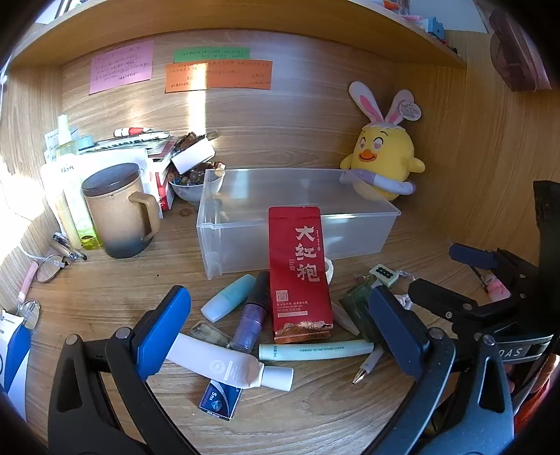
Operator: If a plate must go to the right of both the yellow plush chick and the white tube in the image, which one must it go beside, the yellow plush chick or the white tube?
Robot: the yellow plush chick
Operator: Which direction, left or right as seen in the image, should the lidded brown mug be nudged to get it farther from the white tube?
Robot: left
Operator: Were the photo reflected across its vertical midline, where would the yellow plush chick end up, left or right?
Robot: left
Operator: To get the white tube sharp after focusing on the yellow plush chick, would the focus have to move farther out?
Robot: no
Operator: If you stuck a marker halfway between the lidded brown mug and the red tea pouch, which side of the marker would the red tea pouch be on, left or right?
Robot: right
Operator: A scan reads the image's pixels row by row starting from the top. Which does it reach first, the lidded brown mug or the purple bottle at <250, 322>?
Robot: the lidded brown mug
